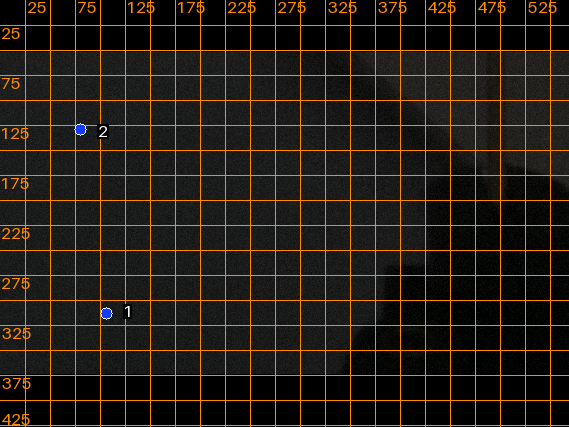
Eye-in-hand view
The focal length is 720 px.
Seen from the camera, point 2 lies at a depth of 19.8cm.
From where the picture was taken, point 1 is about 16.9cm away.
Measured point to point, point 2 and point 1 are 5.4cm apart.
